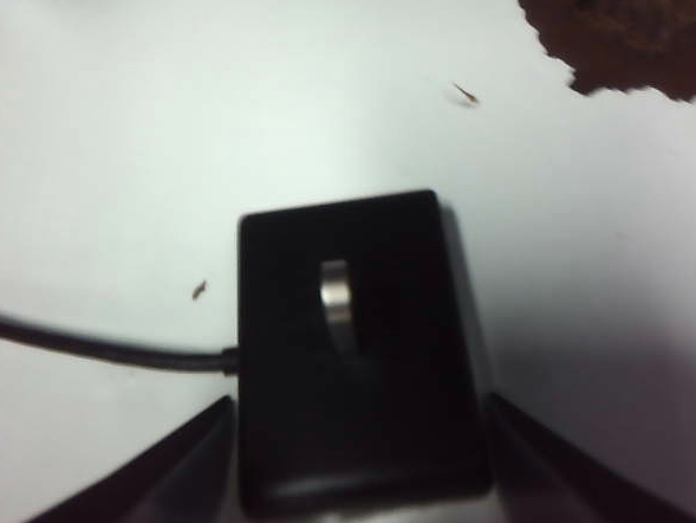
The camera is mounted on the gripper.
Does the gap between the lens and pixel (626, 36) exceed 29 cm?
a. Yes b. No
b

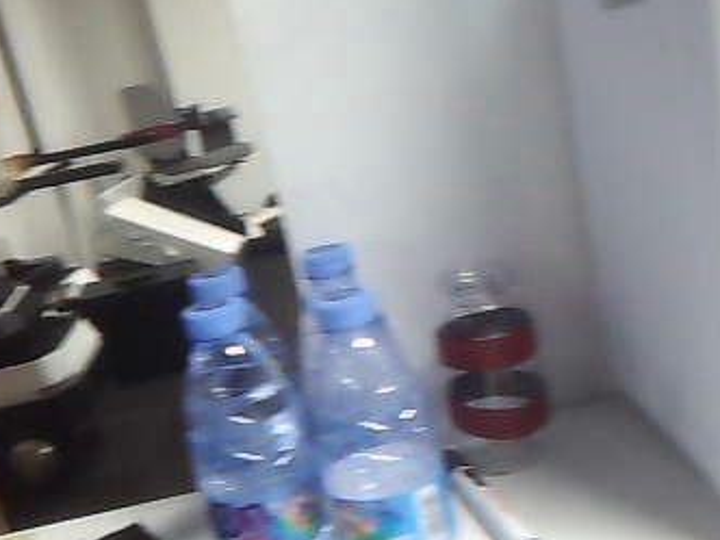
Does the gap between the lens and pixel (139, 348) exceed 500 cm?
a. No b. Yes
a

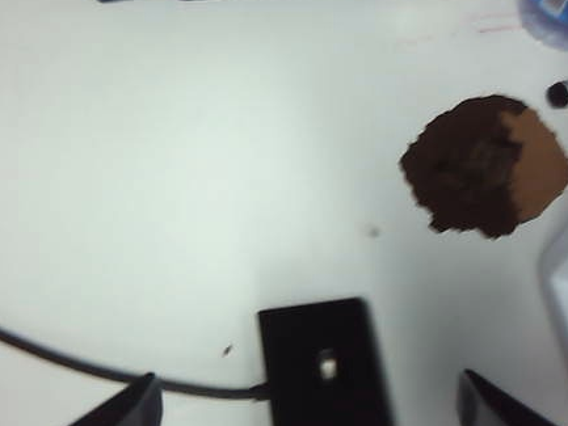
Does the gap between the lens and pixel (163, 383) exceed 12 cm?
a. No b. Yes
b

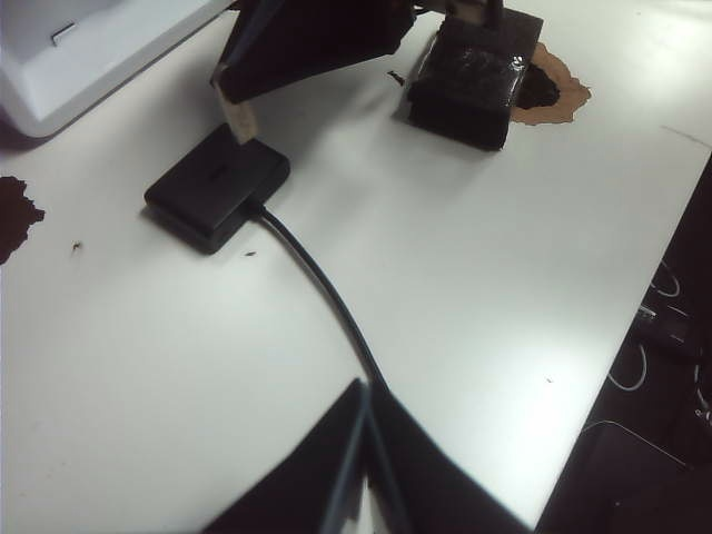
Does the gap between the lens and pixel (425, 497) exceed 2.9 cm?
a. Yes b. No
a

